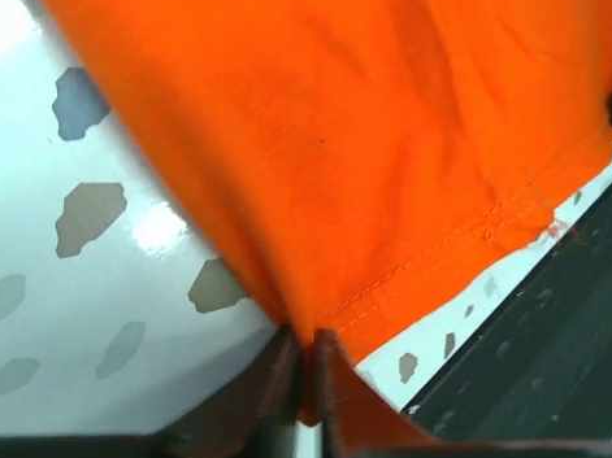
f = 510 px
Operator: Looking at this photo, what's the depth of the point at (593, 178) in mm?
Robot: Approximately 210 millimetres.
Operator: Farther one, the point at (610, 183) or the point at (469, 448)?
Robot: The point at (610, 183).
Operator: What's the distance to the point at (272, 247) from the camera position in mm?
Robot: Approximately 138 millimetres.
Operator: Determine whether the point at (200, 427) is positioned at a distance of less than 42 millimetres from the camera.
Robot: No.
